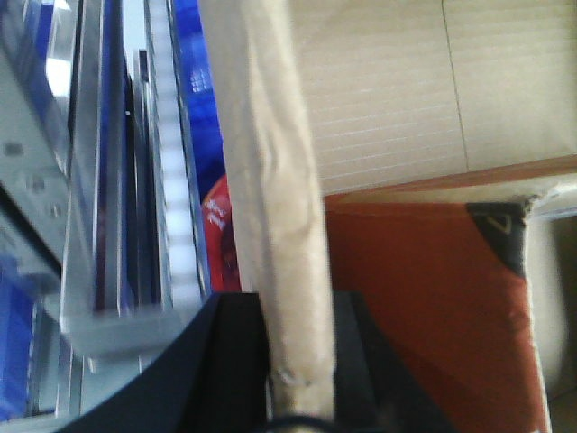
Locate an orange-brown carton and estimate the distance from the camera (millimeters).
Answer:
[424, 307], 160 millimeters

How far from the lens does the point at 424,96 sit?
293 millimetres

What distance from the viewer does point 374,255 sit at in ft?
0.612

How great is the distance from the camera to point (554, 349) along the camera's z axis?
0.284 metres

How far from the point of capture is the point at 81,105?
1.407 feet

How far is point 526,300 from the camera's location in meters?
0.113

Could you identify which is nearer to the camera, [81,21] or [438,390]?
[438,390]

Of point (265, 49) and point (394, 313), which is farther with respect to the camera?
point (394, 313)

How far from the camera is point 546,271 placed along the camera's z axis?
283mm

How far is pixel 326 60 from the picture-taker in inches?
11.04

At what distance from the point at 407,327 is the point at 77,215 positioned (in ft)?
0.957

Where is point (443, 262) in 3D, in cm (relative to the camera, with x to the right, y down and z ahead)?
(5.1, 2.0, 14.0)

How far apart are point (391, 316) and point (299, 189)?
4.86 inches

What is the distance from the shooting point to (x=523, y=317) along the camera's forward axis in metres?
0.115

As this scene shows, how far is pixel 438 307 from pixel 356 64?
181mm

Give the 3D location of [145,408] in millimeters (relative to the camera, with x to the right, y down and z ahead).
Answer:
(-20, 31, 67)

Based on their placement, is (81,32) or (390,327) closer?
(390,327)
